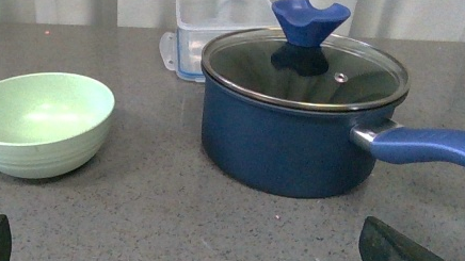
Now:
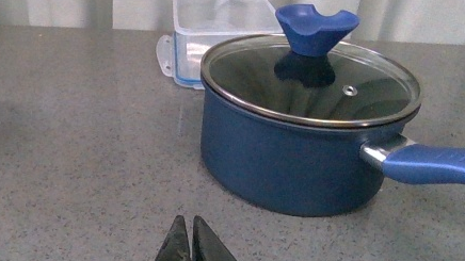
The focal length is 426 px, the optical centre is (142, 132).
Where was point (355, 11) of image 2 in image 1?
[351, 7]
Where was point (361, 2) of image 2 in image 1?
[358, 0]
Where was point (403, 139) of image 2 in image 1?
[392, 123]
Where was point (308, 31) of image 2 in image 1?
[302, 22]
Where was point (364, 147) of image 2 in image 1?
[354, 130]
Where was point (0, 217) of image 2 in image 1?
[12, 197]
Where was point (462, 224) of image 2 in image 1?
[448, 205]
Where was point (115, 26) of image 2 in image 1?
[120, 23]
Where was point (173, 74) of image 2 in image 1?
[175, 68]
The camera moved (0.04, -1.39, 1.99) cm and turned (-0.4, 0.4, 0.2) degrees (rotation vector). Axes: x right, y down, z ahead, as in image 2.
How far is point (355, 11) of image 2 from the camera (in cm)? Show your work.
In image 1: (351, 7)
Lens distortion: small
Without the rotation = (351, 7) rotated by (0.4, -0.4, -0.2) degrees = (347, 3)
Disparity in x = 347 − 355 = -8 px, too small to triangulate
Depth by eye ≈ 65.1 cm
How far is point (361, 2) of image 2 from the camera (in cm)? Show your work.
In image 1: (358, 0)
Lens distortion: small
Without the rotation = (358, 0) rotated by (0.4, -0.4, -0.2) degrees = (354, -4)
Disparity in x = 354 − 361 = -7 px, too small to triangulate
Depth by eye ≈ 66.6 cm
